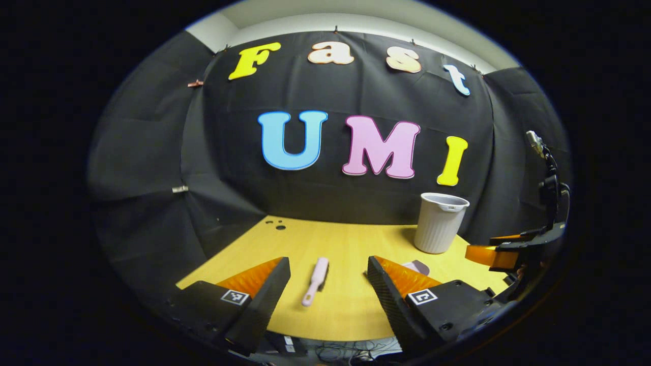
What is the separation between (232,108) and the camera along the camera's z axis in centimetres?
55.6

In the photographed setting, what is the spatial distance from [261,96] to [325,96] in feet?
0.865

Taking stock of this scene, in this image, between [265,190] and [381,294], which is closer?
[381,294]

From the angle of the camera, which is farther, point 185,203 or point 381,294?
point 185,203

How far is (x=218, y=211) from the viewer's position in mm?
648

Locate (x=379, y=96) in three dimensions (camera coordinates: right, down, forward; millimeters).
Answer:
(204, -383, 505)

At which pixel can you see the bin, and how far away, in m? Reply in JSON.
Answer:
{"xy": [440, 223], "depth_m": 0.402}

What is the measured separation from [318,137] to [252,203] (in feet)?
1.449

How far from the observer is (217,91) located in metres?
0.526

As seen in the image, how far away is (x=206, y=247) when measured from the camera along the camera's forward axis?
551mm

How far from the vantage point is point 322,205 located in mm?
664

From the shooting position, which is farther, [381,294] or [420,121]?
[420,121]

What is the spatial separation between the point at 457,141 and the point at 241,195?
1037mm

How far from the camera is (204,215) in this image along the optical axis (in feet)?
1.932

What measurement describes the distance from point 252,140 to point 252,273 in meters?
0.627

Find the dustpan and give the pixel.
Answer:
[418,266]

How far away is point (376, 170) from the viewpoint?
1.957ft

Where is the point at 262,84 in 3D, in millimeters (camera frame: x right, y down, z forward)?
(-258, -477, 514)

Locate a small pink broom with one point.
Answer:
(316, 280)

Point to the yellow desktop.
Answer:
[346,244]

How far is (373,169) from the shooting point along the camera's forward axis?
0.597 meters
